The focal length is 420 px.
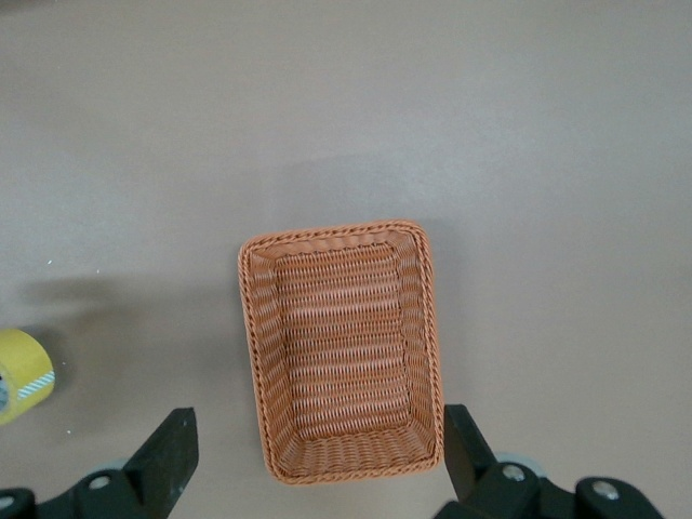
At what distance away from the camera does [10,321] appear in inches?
23.81

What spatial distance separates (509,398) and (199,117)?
0.597 metres

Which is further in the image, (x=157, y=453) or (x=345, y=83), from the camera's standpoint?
(x=345, y=83)

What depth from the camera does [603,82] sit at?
562mm

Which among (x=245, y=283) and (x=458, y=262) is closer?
(x=245, y=283)

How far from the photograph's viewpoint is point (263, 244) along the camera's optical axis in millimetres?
535

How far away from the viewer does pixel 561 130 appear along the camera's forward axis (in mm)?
569

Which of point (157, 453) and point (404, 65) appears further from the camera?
point (404, 65)

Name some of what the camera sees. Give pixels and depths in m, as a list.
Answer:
- basket (341,357): 0.603 m
- tape (23,372): 0.477 m

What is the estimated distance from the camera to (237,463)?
2.052 feet

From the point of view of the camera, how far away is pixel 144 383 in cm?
61.4

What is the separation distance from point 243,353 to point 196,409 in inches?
4.47

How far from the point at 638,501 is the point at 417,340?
1.558 feet

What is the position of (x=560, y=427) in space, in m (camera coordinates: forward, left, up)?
(0.615, -0.314, -0.247)

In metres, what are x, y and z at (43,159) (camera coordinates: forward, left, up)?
(0.580, 0.427, 0.142)

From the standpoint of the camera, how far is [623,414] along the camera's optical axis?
0.612m

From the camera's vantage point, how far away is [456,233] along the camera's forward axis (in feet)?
1.925

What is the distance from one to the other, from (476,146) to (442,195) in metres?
0.080
